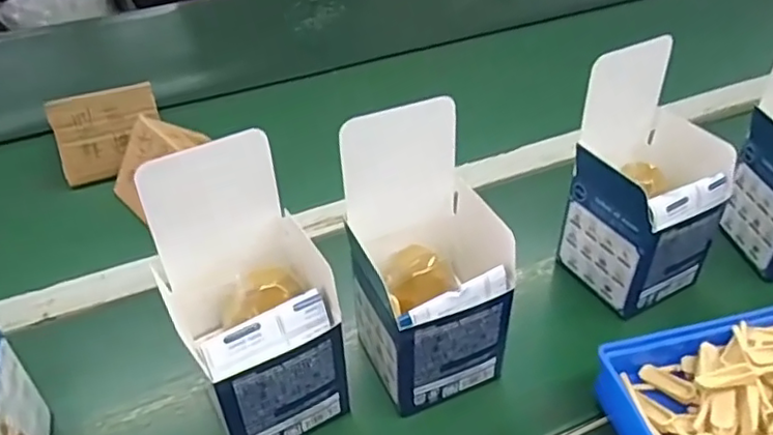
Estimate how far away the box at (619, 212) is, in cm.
47.0
